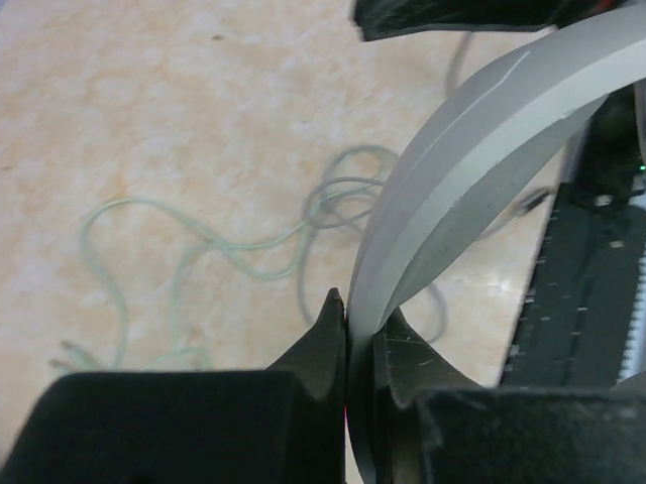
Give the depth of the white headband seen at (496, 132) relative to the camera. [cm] The depth is 8.5 centimeters.
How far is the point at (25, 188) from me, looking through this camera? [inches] About 19.8 inches from the camera.
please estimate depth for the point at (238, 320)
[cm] Roughly 45.7 centimeters from the viewpoint.
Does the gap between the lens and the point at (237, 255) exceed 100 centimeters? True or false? false
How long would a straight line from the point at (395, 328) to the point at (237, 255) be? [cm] They're about 38.2 centimeters apart.
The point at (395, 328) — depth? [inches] It's about 4.3 inches away.
